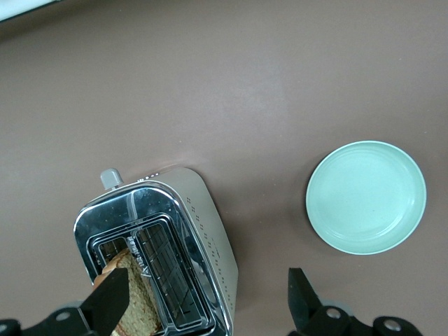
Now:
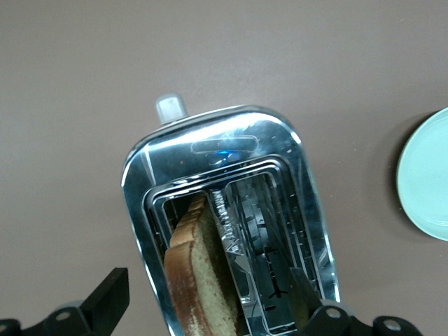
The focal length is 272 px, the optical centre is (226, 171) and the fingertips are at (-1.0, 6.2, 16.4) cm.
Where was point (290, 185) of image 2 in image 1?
[174, 231]
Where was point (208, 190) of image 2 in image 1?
[125, 236]
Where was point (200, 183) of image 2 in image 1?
[119, 232]
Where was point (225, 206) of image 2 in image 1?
[137, 246]
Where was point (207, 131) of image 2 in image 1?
[120, 200]
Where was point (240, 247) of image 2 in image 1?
[149, 271]
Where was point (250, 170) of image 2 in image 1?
[148, 222]
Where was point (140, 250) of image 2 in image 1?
[89, 276]
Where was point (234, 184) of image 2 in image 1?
[142, 231]
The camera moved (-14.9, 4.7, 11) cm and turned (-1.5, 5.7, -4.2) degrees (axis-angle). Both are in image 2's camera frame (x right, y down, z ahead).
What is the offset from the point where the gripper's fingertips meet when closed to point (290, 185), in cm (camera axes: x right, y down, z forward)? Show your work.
Match in image 1: (174, 231)
Lens distortion: small
Corrected for the turn = (174, 231) rotated by (1.5, -5.7, 4.2) degrees = (142, 220)
Disparity in x = 142 − 290 = -148 px
Pixels from centre = 142 − 226 = -84 px
Depth = (focal length × move right − pixels from centre × move ahead) ÷ disparity = (272 × (-14.9) − (-84) × 11) ÷ (-148) = (-4052.8 − (-924)) ÷ (-148) = -3128.8 ÷ (-148) = 21.1 cm
Right of the camera = (x − centre x) × depth ÷ focal length = (290 − 226) × 21.1 ÷ 272 = 5.0 cm
Down from the camera = (y − centre y) × depth ÷ focal length = (185 − 171) × 21.1 ÷ 272 = 1.1 cm
From the fingertips = (right, down, depth) − fingertips = (5.0, 1.1, 21.1) − (-1.0, 6.2, 16.4) = (6.0, -5.1, 4.7) cm
Between the fingers? no
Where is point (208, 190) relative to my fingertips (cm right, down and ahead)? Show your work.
Match in image 1: (125, 236)
Lens distortion: small
Corrected for the turn = (125, 236) rotated by (1.5, -5.7, 4.2) degrees = (89, 222)
Disparity in x = 89 − 208 = -119 px
Pixels from centre = 89 − 226 = -137 px
Depth = (focal length × move right − pixels from centre × move ahead) ÷ disparity = (272 × (-14.9) − (-137) × 11) ÷ (-119) = (-4052.8 − (-1507)) ÷ (-119) = -2545.8 ÷ (-119) = 21.4 cm
Right of the camera = (x − centre x) × depth ÷ focal length = (208 − 226) × 21.4 ÷ 272 = -1.4 cm
Down from the camera = (y − centre y) × depth ÷ focal length = (190 − 171) × 21.4 ÷ 272 = 1.5 cm
From the fingertips = (right, down, depth) − fingertips = (-1.4, 1.5, 21.4) − (-1.0, 6.2, 16.4) = (-0.4, -4.7, 5.0) cm
Between the fingers? no
